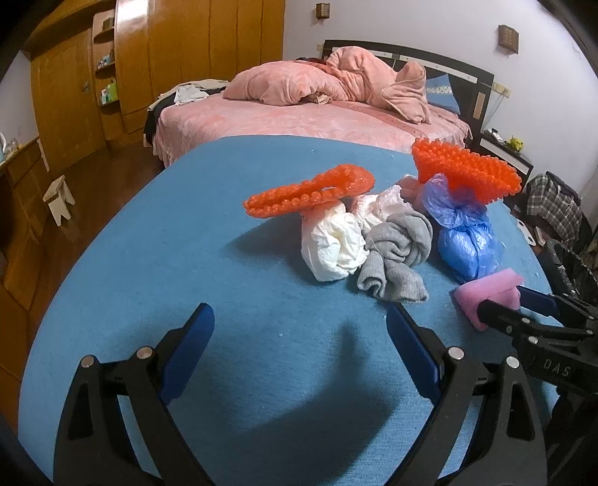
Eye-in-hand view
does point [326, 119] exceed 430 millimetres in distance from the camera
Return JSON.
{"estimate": true}
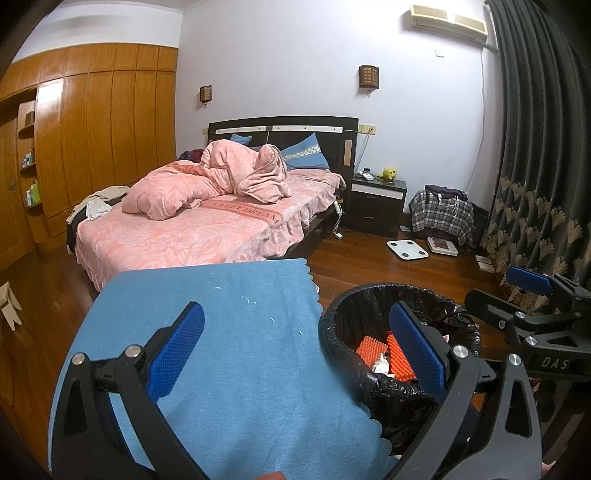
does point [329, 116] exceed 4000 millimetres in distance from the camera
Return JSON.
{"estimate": false}
